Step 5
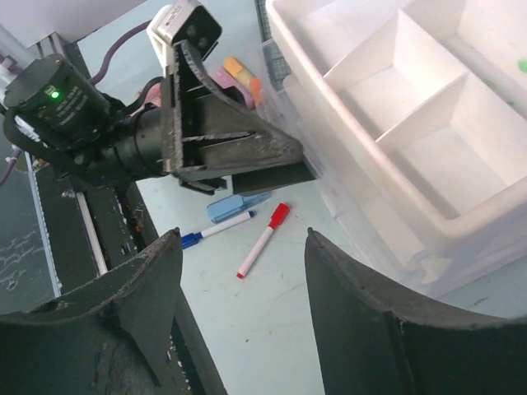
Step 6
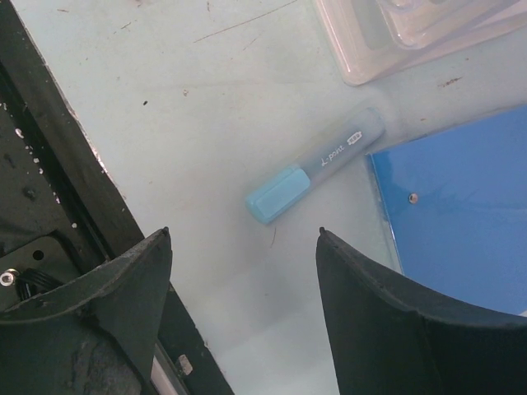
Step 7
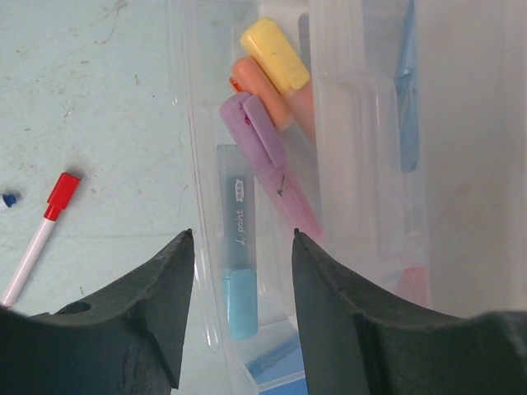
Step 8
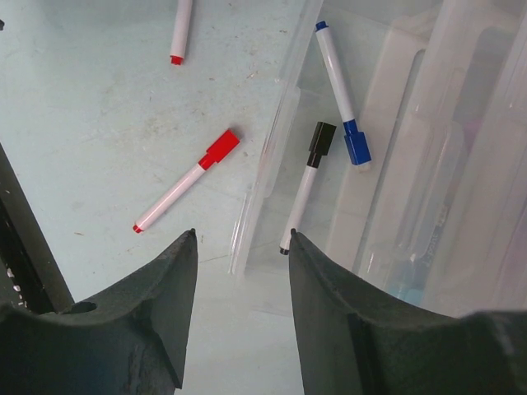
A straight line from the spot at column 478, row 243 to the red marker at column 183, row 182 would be 18.9 cm long.
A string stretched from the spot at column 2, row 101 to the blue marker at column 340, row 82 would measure 24.3 cm.
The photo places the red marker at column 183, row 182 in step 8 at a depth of 26.3 cm.
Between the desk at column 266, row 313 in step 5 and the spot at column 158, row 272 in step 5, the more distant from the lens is the desk at column 266, row 313 in step 5.
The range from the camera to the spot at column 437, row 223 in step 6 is 27.0 cm.
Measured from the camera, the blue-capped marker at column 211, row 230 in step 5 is 45.7 cm away.
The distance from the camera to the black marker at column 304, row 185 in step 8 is 27.5 cm.
